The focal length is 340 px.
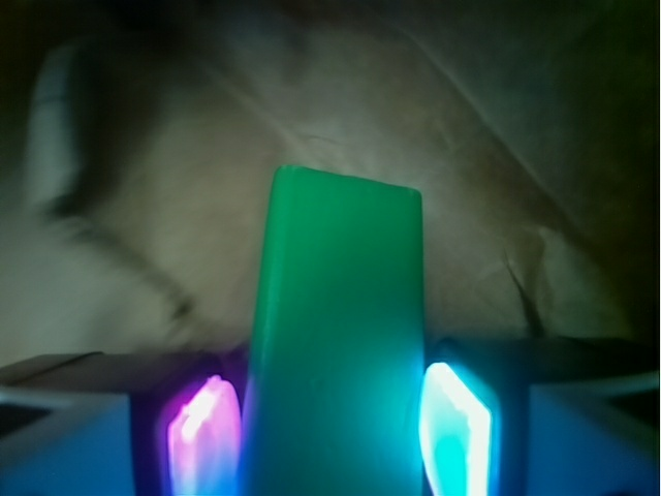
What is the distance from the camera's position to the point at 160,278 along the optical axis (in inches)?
3.00

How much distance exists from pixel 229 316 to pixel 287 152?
0.042 m

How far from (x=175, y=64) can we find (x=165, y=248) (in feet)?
0.150

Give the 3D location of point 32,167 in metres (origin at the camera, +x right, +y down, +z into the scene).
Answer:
(-0.069, -0.021, 0.078)

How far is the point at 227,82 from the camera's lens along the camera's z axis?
8.2 centimetres

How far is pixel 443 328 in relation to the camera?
8.1 cm

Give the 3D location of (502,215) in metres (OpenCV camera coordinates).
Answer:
(0.046, -0.009, 0.082)

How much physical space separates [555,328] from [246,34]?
0.104m

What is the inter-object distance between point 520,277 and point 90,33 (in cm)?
12.2

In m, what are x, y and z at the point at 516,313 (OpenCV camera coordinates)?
(0.051, 0.015, 0.083)

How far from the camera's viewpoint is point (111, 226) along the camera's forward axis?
0.245ft

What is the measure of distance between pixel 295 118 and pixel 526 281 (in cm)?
7.0

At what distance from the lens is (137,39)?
0.260 feet

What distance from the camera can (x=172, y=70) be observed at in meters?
0.081

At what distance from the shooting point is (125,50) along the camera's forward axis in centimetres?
7.9

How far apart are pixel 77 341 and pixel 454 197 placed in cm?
9.4

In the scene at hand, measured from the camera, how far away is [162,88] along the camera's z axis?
0.264 feet

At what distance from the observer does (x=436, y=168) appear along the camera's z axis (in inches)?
3.18
